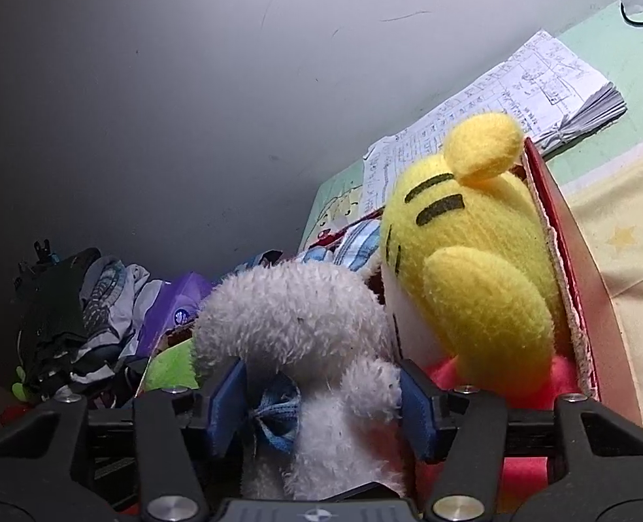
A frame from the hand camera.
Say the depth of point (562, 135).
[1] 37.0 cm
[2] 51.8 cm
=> [1]
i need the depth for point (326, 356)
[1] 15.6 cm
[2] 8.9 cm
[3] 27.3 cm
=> [1]
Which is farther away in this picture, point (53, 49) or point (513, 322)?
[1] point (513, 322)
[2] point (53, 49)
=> [2]
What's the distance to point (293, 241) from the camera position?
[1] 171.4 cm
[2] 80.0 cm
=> [2]
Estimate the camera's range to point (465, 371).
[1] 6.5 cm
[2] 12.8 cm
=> [2]
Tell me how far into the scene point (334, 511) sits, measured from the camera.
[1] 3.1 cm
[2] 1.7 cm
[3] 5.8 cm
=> [3]
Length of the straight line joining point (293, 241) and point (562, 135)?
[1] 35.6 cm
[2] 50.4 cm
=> [2]
